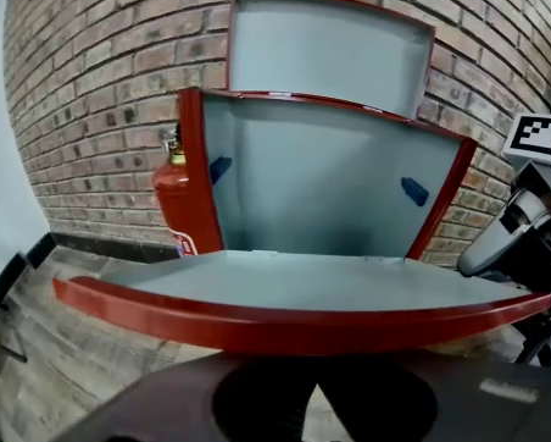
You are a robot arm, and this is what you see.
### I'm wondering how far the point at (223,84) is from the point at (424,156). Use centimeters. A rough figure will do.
approximately 39 centimeters

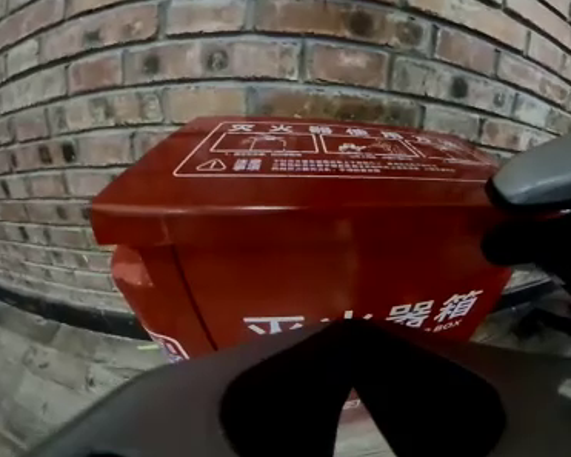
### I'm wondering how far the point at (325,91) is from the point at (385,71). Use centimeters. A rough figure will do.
approximately 9 centimeters

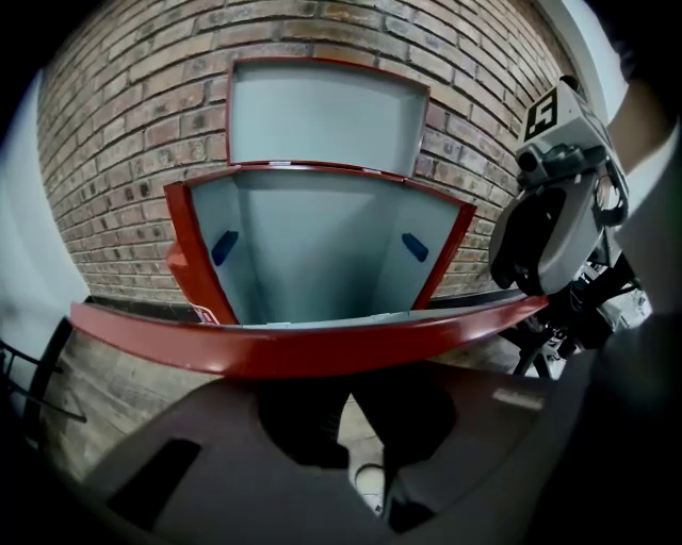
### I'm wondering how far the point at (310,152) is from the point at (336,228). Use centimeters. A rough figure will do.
approximately 16 centimeters

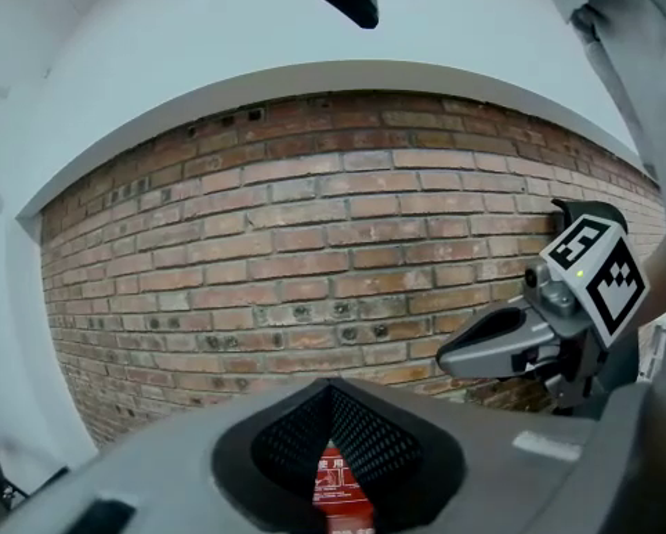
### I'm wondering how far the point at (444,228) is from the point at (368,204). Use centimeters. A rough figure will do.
approximately 20 centimeters

